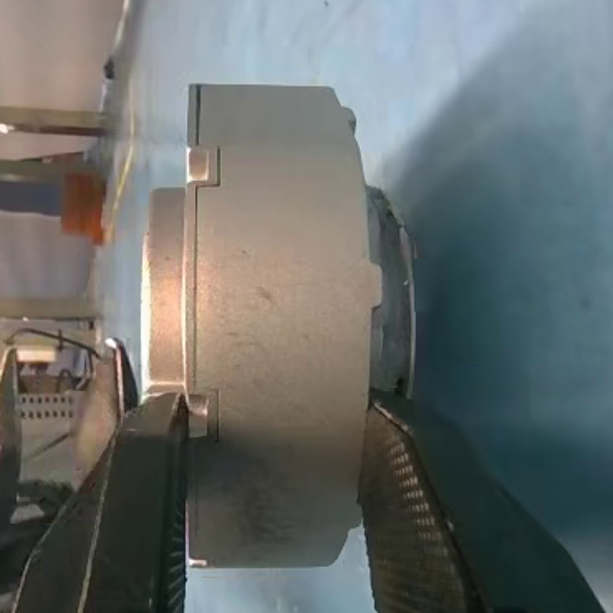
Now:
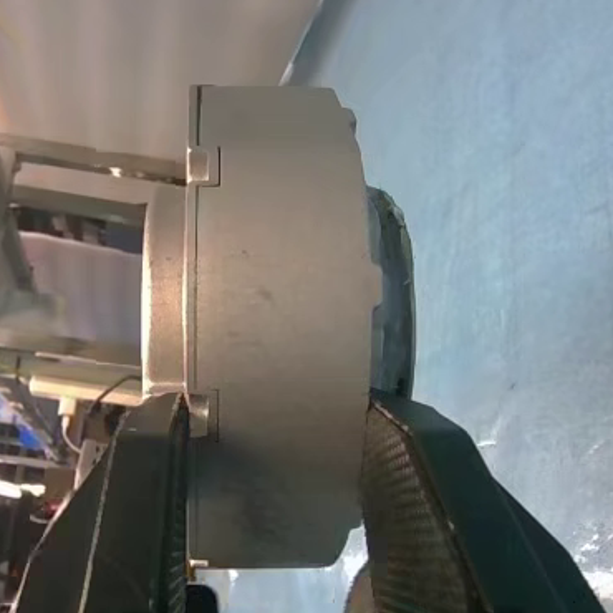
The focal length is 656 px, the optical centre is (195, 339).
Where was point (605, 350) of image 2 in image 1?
hidden
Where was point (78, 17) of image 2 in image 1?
out of view
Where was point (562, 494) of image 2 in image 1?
hidden
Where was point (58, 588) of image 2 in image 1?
on the gripper
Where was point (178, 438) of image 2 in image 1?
on the gripper
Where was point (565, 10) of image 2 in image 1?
out of view
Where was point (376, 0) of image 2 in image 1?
out of view
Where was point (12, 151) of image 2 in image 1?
out of view
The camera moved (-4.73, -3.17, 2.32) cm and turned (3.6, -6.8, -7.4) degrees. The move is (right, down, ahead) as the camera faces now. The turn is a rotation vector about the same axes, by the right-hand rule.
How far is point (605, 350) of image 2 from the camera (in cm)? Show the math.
Match in image 1: hidden, so can't triangulate
Depth: about 19.8 cm
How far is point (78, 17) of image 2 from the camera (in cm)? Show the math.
Match in image 1: out of view, so can't triangulate
Depth: about 85.0 cm
